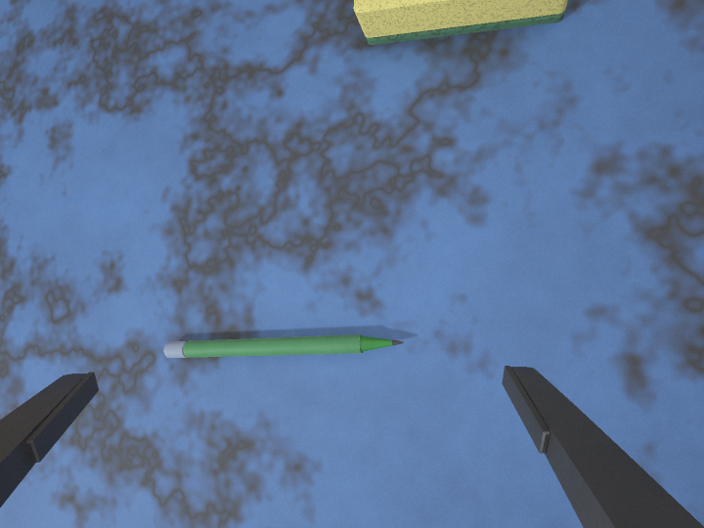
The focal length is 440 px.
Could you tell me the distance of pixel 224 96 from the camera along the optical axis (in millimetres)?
292

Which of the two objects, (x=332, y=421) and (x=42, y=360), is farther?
(x=42, y=360)

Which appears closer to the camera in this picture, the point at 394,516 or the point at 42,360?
the point at 394,516

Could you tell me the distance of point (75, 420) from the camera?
0.293 metres

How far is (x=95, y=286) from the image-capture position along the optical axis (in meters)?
0.303

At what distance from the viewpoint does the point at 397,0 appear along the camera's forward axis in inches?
9.02

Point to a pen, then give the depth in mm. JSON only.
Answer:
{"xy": [277, 346], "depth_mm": 247}

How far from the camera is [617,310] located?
0.209 m

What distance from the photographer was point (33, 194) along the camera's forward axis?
0.331m

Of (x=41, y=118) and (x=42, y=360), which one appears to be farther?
(x=41, y=118)

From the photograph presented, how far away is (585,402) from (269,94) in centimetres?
24.9

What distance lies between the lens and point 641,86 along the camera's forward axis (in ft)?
0.718

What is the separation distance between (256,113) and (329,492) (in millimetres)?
229

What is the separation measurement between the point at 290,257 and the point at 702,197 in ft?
0.686

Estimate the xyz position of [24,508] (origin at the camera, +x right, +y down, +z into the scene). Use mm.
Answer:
(-219, 164, 295)

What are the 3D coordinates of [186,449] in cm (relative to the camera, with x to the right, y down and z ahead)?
(-10.0, 11.2, 26.6)

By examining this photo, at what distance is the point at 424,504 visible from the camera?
223mm

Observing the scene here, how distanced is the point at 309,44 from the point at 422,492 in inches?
10.52
